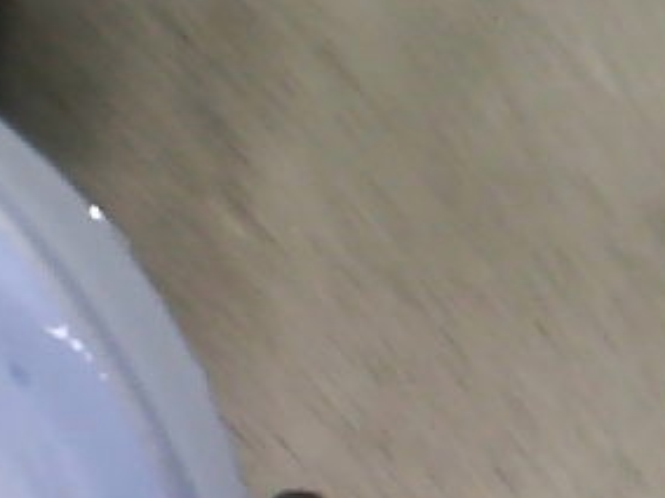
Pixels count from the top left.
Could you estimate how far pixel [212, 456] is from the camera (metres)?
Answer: 0.116
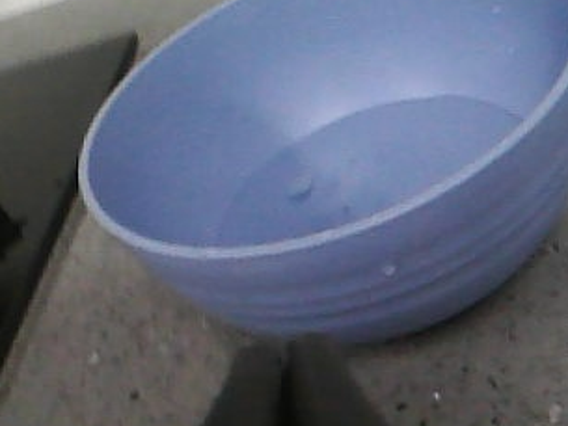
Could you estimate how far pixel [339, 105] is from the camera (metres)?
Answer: 0.337
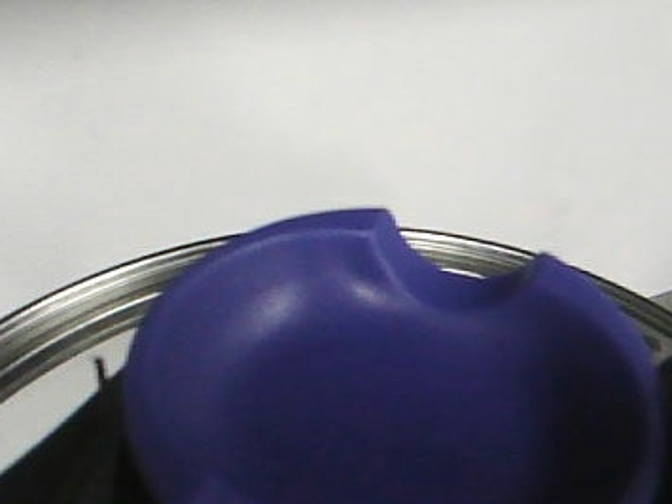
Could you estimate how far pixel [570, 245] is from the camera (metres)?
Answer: 0.554
